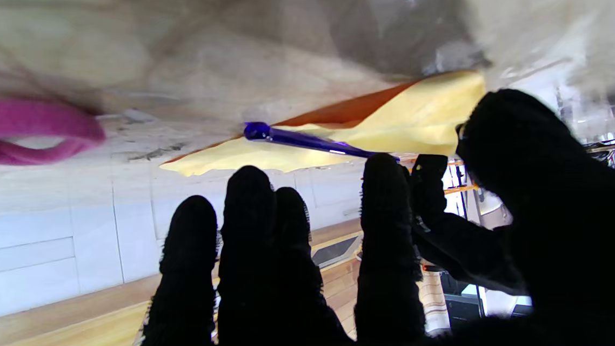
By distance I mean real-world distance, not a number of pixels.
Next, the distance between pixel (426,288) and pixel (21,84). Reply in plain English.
It's about 104.6 cm.
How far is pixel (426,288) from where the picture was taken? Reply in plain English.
Around 93.0 cm.
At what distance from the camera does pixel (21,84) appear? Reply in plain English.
The camera is 6.1 cm from pixel (21,84).
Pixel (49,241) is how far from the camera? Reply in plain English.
Roughly 35.9 cm.
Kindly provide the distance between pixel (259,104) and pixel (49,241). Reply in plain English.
Around 41.7 cm.
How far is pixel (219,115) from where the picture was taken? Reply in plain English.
Roughly 10.0 cm from the viewpoint.
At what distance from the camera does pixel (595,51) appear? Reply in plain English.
I'd say 9.3 cm.
